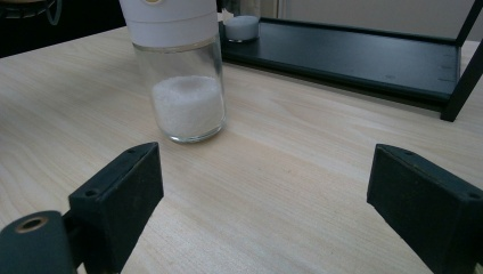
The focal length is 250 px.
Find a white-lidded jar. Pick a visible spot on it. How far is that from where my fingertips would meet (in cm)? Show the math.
Where the fingertips would meet: pixel (260, 156), depth ≈ 11.2 cm
White-lidded jar: pixel (171, 25), depth ≈ 14.2 cm
Ahead = object depth − fingertip depth = 14.2 − 11.2 = 3.0 cm
Right of the fingertips ≈ -4.9 cm
Down from the fingertips ≈ -7.3 cm
Straight-line distance = √(ahead² + right² + down²) = √(3.0² + (-4.9)² + (-7.3)²) = 9.3 cm
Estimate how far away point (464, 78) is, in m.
0.200
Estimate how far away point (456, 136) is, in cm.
20.3
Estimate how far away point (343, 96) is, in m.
0.262
